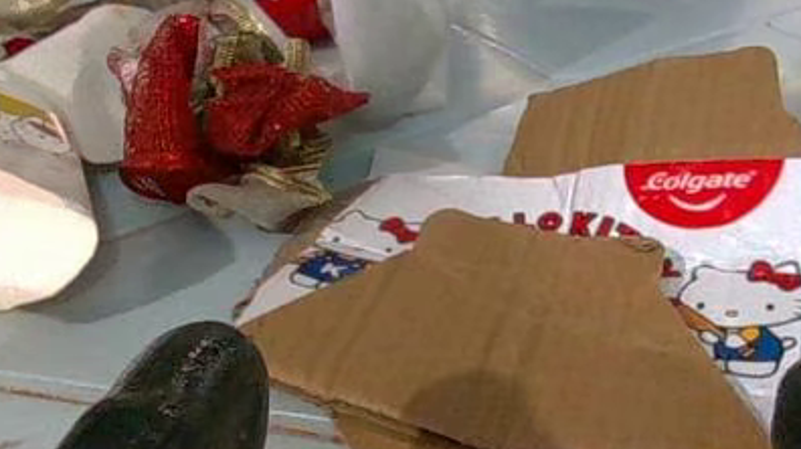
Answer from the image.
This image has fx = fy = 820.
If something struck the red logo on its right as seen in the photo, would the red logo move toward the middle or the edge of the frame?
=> The middle
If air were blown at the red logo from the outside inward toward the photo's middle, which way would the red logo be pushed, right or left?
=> Left
